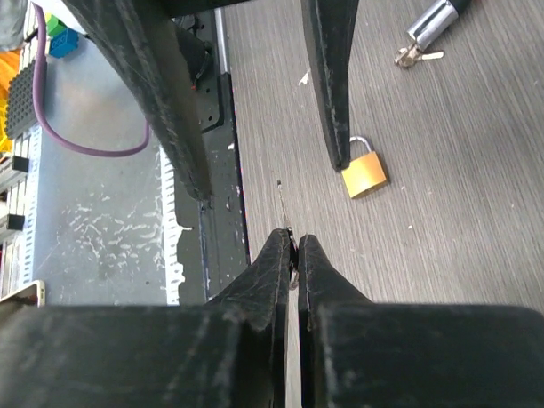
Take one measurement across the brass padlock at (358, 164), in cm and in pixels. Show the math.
Actual size ≈ 3.6 cm
Opposite edges: (341, 172), (378, 157)
Size in pixels = √((378 − 341)² + (172 − 157)²) = 40 px
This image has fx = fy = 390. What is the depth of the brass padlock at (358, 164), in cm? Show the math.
Distance from the camera = focal length × actual size / size in pixels = 390 × 3.6 / 40 = 35.1 cm
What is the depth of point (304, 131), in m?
0.40
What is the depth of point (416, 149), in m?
0.33
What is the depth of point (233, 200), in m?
0.43
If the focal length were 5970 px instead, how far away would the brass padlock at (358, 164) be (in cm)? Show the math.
Distance from the camera = focal length × actual size / size in pixels = 5970 × 3.6 / 40 = 537.3 cm
